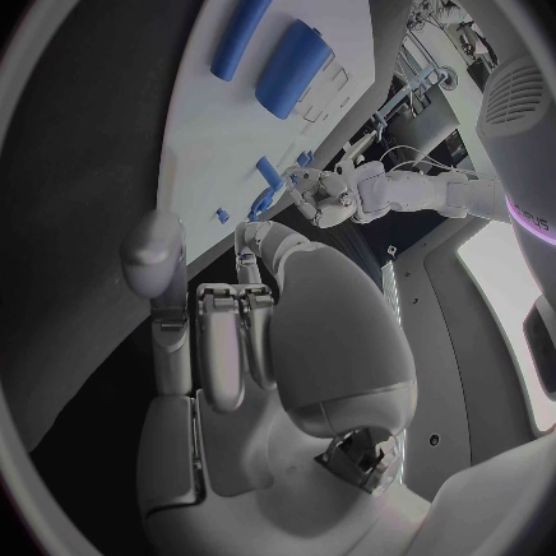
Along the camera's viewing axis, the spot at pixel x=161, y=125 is 8 cm out.
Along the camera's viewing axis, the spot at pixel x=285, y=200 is 60 cm out.
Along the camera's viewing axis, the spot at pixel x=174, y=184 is 10 cm out.
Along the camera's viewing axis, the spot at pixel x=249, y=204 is 31 cm out.
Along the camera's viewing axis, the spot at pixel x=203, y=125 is 9 cm out.
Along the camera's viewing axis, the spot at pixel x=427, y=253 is 206 cm out.
